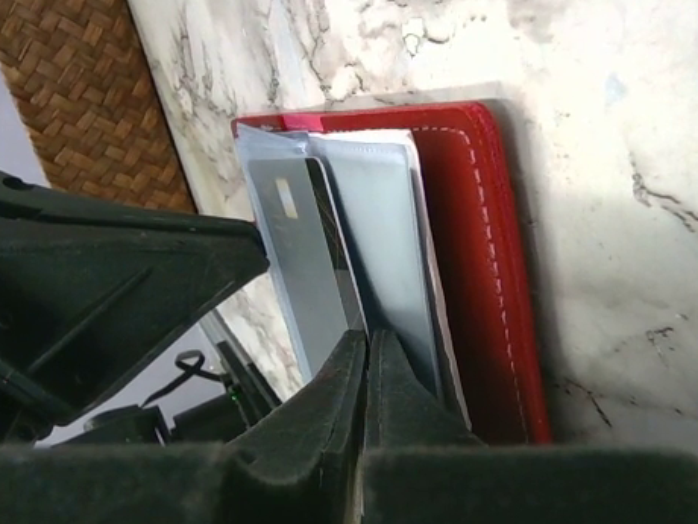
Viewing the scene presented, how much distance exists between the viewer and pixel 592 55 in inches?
2.67

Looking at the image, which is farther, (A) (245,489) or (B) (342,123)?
(B) (342,123)

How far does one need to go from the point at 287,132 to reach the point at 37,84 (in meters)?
0.27

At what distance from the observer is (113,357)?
20.4cm

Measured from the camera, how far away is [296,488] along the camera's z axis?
0.04 meters

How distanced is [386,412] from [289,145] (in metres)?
0.09

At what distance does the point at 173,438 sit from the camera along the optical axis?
1.565 ft

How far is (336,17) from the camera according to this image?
0.409 feet

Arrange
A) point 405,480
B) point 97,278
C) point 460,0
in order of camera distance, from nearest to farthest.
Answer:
point 405,480, point 460,0, point 97,278

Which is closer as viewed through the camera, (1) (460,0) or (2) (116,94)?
(1) (460,0)

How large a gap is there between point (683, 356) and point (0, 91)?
2.243 ft

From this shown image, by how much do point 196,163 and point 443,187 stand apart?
272 mm

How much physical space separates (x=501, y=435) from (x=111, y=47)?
0.35 m

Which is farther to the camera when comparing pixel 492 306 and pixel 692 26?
pixel 492 306

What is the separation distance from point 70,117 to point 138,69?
0.05 m

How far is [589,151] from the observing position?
0.240ft

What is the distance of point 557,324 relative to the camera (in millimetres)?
92

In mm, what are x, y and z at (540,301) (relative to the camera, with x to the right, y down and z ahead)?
(31, 6, 94)

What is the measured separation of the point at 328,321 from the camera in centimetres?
17.8

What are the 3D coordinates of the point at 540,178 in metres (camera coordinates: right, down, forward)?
(0.028, -0.012, 0.084)

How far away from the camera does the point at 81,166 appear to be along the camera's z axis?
0.38 m

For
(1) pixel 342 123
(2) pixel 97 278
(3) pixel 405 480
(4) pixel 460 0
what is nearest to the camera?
(3) pixel 405 480

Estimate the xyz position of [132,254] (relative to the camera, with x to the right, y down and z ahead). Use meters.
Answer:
(-0.067, -0.002, 0.192)
